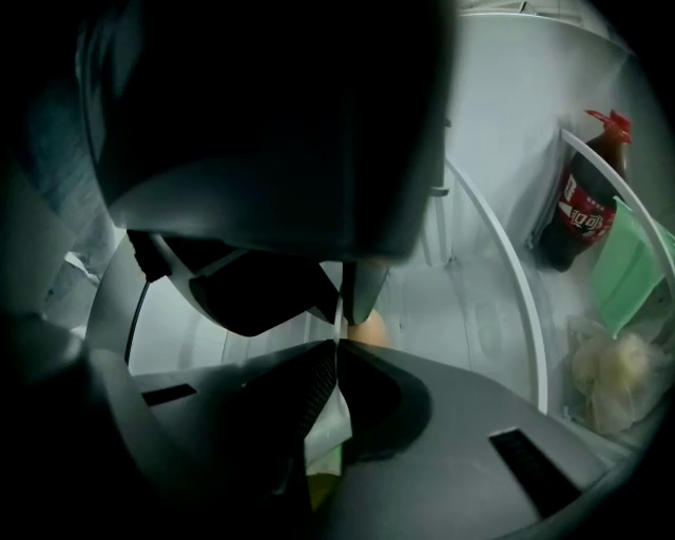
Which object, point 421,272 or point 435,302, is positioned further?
point 421,272

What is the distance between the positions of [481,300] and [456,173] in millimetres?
291

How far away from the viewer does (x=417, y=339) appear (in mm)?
321

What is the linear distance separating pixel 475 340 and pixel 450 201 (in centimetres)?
27.6

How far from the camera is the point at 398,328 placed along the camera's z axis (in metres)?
0.353

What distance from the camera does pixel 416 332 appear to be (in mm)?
329

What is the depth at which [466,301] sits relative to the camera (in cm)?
29.3

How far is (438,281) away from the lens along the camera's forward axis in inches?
13.64

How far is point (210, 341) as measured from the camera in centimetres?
16.6

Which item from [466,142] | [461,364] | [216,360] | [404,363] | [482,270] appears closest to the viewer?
[404,363]

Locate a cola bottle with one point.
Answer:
[579,206]

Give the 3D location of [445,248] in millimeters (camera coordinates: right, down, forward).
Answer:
(223, -40, 298)

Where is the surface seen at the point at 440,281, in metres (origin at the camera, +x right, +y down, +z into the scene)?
(0.242, 0.033, 0.344)

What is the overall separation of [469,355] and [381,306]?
23.2 centimetres

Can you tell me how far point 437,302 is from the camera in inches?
13.02

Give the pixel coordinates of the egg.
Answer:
[368, 330]

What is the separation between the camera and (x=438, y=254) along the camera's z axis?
1.051 feet

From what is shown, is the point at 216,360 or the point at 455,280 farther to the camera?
the point at 455,280

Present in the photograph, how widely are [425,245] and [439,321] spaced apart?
172mm
